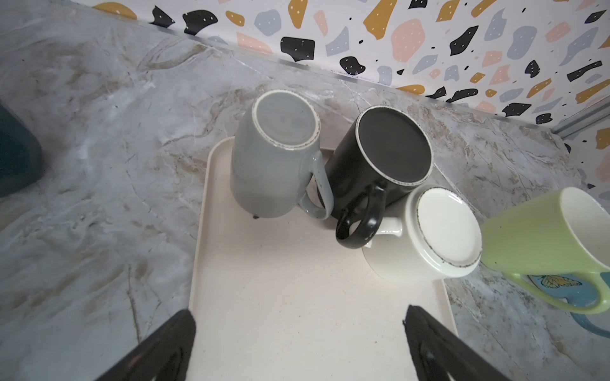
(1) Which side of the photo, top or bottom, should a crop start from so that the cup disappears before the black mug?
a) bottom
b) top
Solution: a
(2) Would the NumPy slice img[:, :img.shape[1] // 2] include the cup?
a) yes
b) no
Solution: b
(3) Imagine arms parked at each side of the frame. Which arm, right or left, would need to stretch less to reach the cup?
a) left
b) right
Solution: b
